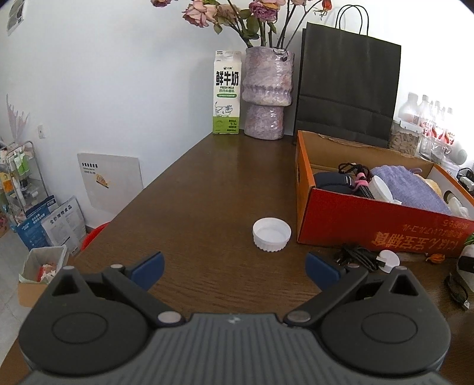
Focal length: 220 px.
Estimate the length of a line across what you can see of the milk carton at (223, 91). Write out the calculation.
Physical size ≈ 6.8 cm
Edges: (213, 91), (240, 92)
Apparent size = √((240 - 213)² + (92 - 91)²) = 27 px
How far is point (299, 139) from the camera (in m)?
0.34
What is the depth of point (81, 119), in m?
0.80
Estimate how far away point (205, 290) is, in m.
0.18
